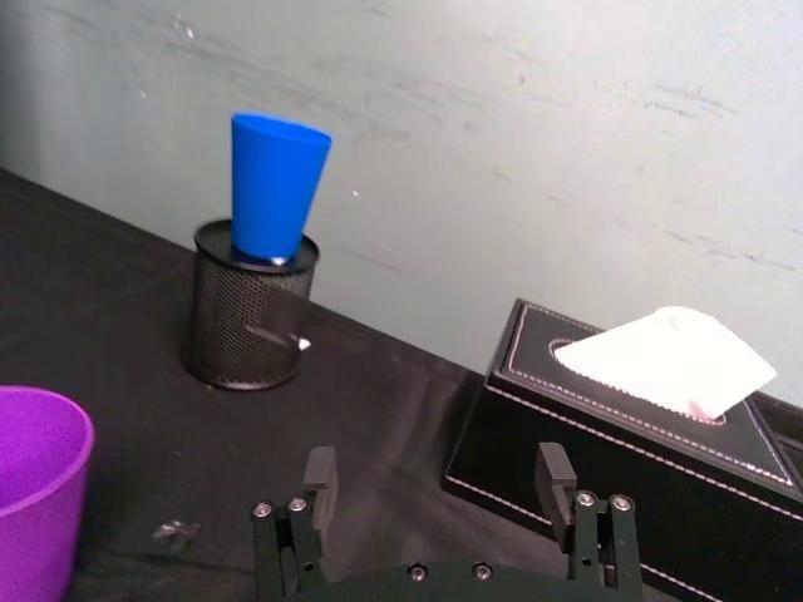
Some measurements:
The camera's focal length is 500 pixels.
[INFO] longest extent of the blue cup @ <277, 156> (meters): 0.09
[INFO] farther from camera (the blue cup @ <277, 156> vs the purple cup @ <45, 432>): blue cup
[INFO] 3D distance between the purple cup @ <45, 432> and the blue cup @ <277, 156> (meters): 0.18
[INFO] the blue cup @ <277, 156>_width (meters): 0.05
